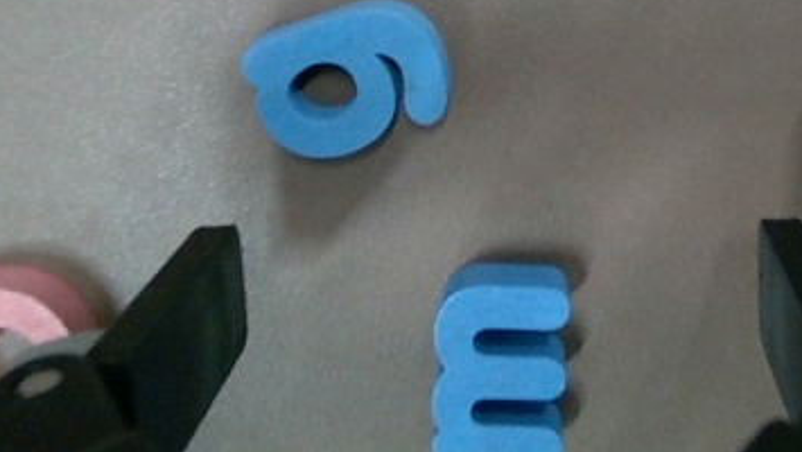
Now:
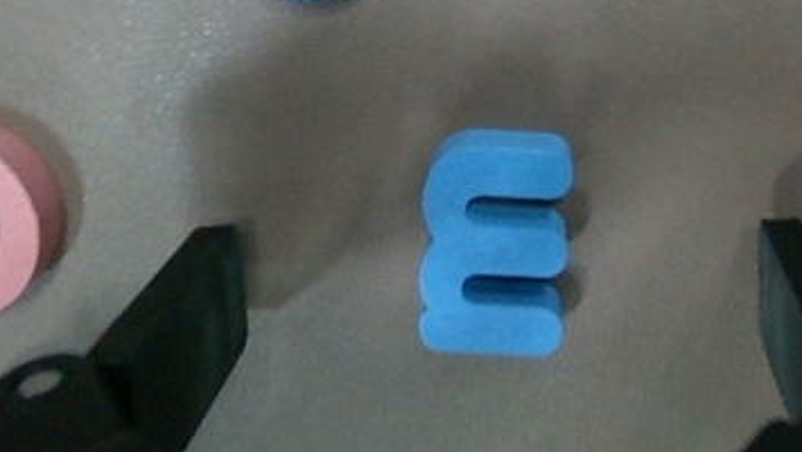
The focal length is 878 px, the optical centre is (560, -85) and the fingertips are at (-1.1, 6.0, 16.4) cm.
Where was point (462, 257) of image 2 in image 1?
[470, 383]
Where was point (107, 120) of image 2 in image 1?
[143, 264]
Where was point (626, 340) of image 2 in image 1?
[620, 447]
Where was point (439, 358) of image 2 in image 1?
out of view
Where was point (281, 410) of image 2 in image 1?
out of view
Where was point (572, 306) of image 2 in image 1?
[571, 419]
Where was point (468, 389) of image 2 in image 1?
out of view
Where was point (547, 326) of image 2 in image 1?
[549, 444]
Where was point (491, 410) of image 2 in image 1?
out of view
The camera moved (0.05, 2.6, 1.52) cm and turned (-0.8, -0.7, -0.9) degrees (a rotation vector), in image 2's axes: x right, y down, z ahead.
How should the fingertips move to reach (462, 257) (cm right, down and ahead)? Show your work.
Same point in image 1: (470, 383)
Lens distortion: small
Corrected for the turn = (470, 383) rotated by (0.8, 0.7, 0.9) degrees = (474, 365)
Disparity in y = 365 - 257 = 108 px
Pixels from centre = 365 - (-85) = 450 px
Depth = (focal length · move down - pixels from centre · move ahead) / disparity = (878 · 2.6 - 450 · 1.52) / 108 = (2282.8 - 684) / 108 = 1598.8 / 108 = 14.8 cm
Right of the camera = (x - centre x) · depth / focal length = (462 - 560) · 14.8 / 878 = -1.7 cm
Down from the camera = (y - centre y) · depth / focal length = (257 - (-85)) · 14.8 / 878 = 5.8 cm
From the fingertips = (right, down, depth) - fingertips = (-1.7, 5.8, 14.8) - (-1.1, 6.0, 16.4) = (-0.6, -0.2, -1.6) cm
Is that point where the fingertips would close? yes
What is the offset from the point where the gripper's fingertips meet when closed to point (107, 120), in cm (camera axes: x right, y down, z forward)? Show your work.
Same point in image 1: (143, 264)
Lens distortion: small
Corrected for the turn = (143, 264) rotated by (0.8, 0.7, 0.9) degrees = (153, 242)
Disparity in y = 242 - 120 = 122 px
Pixels from centre = 242 - (-85) = 327 px
Depth = (focal length · move down - pixels from centre · move ahead) / disparity = (878 · 2.6 - 327 · 1.52) / 122 = (2282.8 - 497.04) / 122 = 1785.76 / 122 = 14.6 cm
Right of the camera = (x - centre x) · depth / focal length = (107 - 560) · 14.6 / 878 = -7.5 cm
Down from the camera = (y - centre y) · depth / focal length = (120 - (-85)) · 14.6 / 878 = 3.4 cm
From the fingertips = (right, down, depth) - fingertips = (-7.5, 3.4, 14.6) - (-1.1, 6.0, 16.4) = (-6.4, -2.6, -1.8) cm
Is that point where the fingertips would close? no
